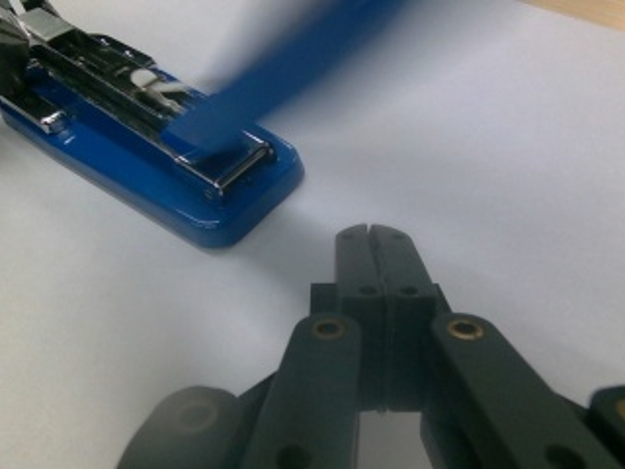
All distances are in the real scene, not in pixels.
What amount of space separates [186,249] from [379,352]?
0.288 ft

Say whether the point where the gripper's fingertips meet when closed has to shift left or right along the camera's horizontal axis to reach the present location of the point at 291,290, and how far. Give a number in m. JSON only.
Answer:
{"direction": "left", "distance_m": 0.020}

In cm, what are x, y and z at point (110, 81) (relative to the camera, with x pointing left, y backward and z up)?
(7.1, -15.1, 5.4)

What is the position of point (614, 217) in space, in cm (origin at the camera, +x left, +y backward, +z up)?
(-10.6, -14.3, 0.6)

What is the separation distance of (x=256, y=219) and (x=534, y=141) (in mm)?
116

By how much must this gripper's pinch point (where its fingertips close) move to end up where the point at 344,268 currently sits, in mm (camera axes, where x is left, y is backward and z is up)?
(8, 29, 0)

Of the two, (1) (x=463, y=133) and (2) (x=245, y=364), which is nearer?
(2) (x=245, y=364)

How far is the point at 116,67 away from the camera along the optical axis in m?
0.153

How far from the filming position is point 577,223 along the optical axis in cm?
14.2

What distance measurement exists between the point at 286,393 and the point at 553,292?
10.6cm

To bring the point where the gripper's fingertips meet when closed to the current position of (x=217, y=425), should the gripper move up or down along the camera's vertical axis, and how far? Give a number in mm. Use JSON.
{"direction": "down", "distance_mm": 17}

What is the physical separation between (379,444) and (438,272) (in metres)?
0.054

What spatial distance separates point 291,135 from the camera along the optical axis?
174 mm

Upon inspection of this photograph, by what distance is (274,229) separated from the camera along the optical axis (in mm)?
145

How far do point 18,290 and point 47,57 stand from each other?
8.9 cm

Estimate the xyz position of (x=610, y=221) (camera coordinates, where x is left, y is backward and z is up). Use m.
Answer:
(-0.104, -0.142, 0.004)

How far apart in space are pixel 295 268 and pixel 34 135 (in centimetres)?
11.8

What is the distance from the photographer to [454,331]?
0.066 meters

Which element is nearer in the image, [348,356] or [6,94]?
[348,356]

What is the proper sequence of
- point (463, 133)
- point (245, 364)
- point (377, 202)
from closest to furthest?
point (245, 364) → point (377, 202) → point (463, 133)

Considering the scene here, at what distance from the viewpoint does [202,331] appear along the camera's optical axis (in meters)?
0.124

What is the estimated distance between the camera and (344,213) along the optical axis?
0.149 m

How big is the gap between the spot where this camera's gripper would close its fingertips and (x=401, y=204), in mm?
46

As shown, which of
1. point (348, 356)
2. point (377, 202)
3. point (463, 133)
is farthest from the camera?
point (463, 133)

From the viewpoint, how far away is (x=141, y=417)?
111 millimetres

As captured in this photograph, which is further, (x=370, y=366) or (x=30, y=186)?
(x=30, y=186)

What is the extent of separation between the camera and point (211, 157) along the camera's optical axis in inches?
5.52
